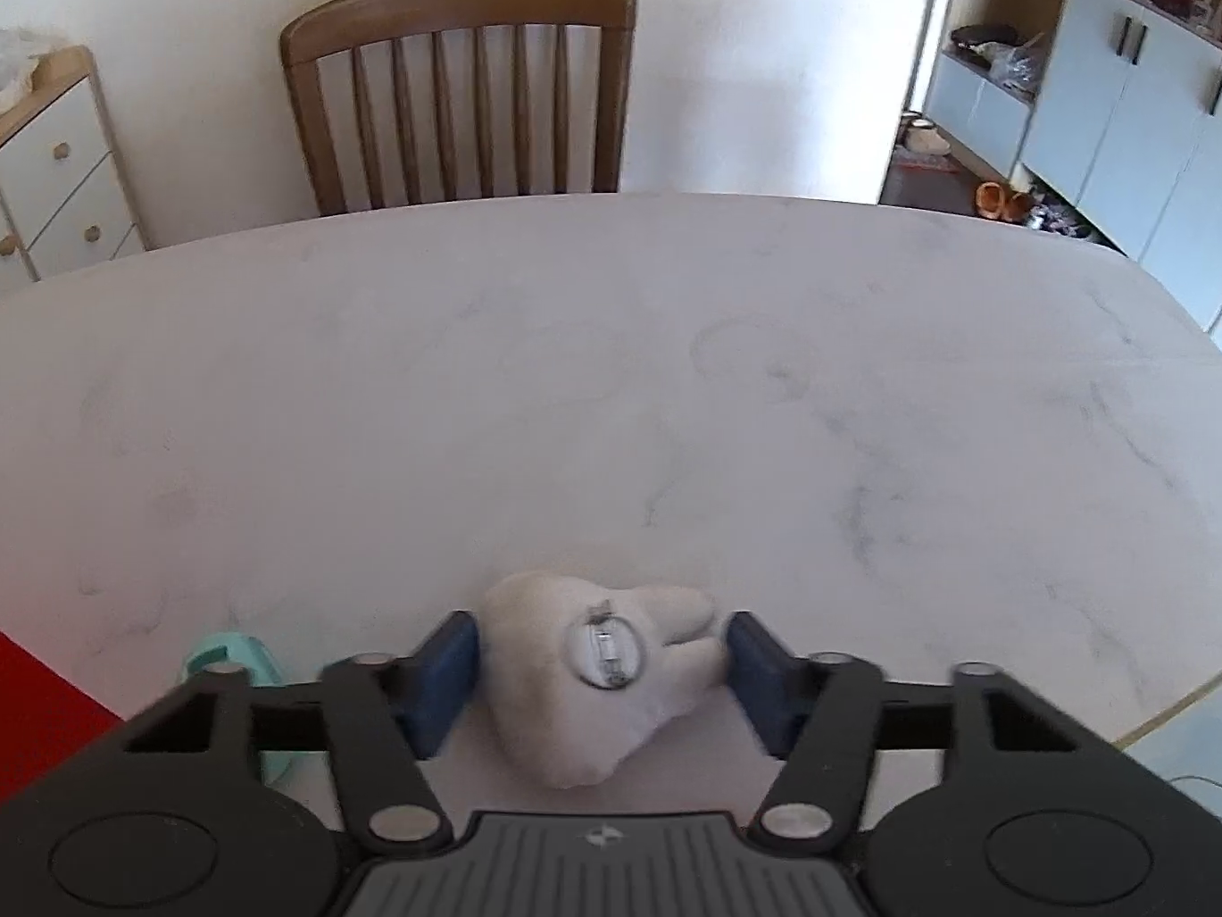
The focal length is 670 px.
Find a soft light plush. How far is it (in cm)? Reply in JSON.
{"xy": [582, 692], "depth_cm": 13.1}
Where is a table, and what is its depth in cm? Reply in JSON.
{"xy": [519, 370], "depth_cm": 23.0}
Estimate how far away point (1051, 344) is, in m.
0.262
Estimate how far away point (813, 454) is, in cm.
21.2
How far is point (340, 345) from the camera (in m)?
0.237
